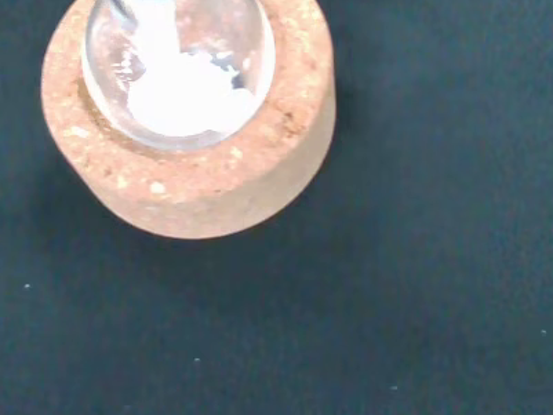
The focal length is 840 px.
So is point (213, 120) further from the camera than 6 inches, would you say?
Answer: Yep
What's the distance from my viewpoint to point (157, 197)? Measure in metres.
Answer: 0.209 metres
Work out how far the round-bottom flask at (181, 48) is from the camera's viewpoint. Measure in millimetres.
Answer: 199 millimetres
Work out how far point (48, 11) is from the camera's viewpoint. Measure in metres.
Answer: 0.269 metres
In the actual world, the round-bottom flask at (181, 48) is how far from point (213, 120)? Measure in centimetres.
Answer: 2.0 centimetres
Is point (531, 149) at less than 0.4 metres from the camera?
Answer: Yep
